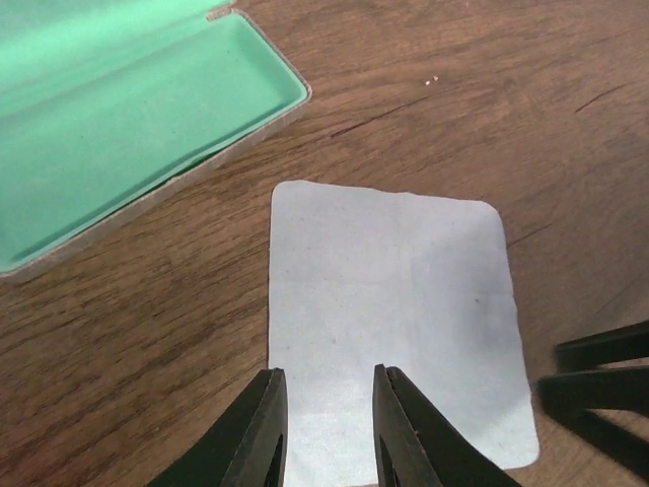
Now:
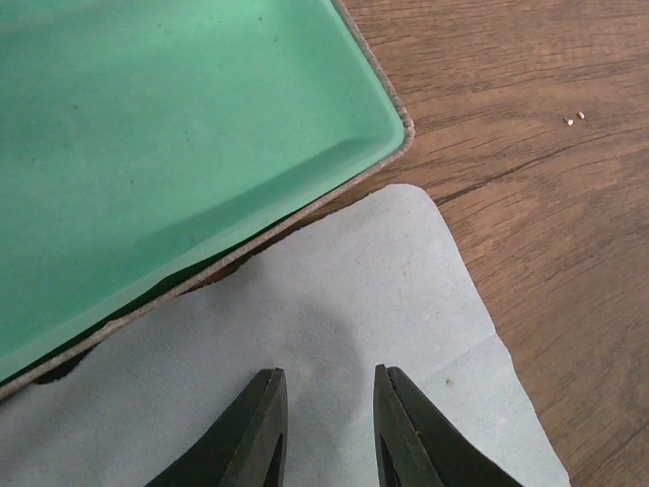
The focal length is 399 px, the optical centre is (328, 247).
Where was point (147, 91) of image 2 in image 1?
[176, 92]
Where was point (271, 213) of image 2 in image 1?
[241, 133]
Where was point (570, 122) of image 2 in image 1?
[427, 82]
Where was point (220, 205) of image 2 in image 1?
[218, 139]
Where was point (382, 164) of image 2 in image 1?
[297, 108]
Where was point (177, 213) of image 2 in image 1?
[197, 144]
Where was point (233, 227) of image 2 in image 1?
[224, 141]
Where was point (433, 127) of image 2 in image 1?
[334, 94]
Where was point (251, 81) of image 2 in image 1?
[227, 82]
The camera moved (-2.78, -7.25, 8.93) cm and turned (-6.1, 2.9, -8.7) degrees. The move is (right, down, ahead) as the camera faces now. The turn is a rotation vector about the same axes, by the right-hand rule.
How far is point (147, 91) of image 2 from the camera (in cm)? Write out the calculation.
In image 1: (176, 92)
Lens distortion: small
With the camera's turn undone = (176, 92) rotated by (6.1, -2.9, 8.7) degrees = (174, 12)
Shift in y = 12 - 91 = -79 px
Pixels from centre = 12 - 247 = -235 px
Depth = (focal length * move down - pixels from centre * move ahead) / shift = (399 * (-7.25) - (-235) * 8.93) / (-79) = (-2892.75 - (-2098.55)) / (-79) = -794.2 / (-79) = 10.1 cm
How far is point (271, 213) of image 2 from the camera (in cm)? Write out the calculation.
In image 1: (241, 133)
Lens distortion: small
With the camera's turn undone = (241, 133) rotated by (6.1, -2.9, 8.7) degrees = (238, 70)
Shift in y = 70 - 213 = -143 px
Pixels from centre = 70 - 247 = -177 px
Depth = (focal length * move down - pixels from centre * move ahead) / shift = (399 * (-7.25) - (-177) * 8.93) / (-143) = (-2892.75 - (-1580.61)) / (-143) = -1312.14 / (-143) = 9.2 cm
